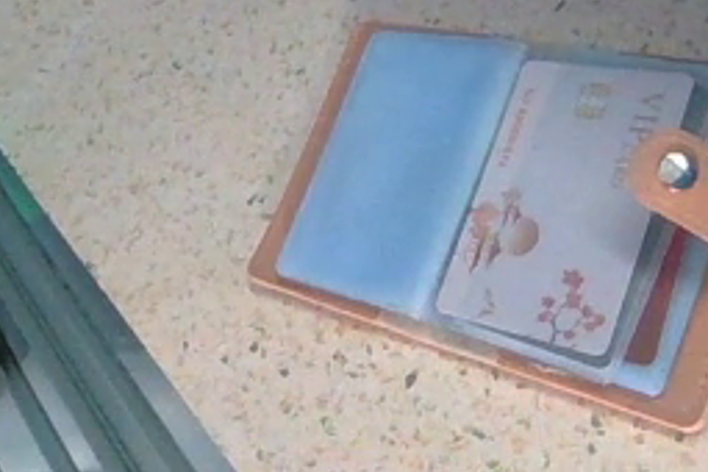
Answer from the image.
In relation to the card holder seen at column 365, row 226, is the whitish VIP card right or left in the image?
Options: left | right
right

Is the whitish VIP card too wide to go between the gripper's fingers at their full opening of 32 millimeters?
Options: Yes | No
Yes

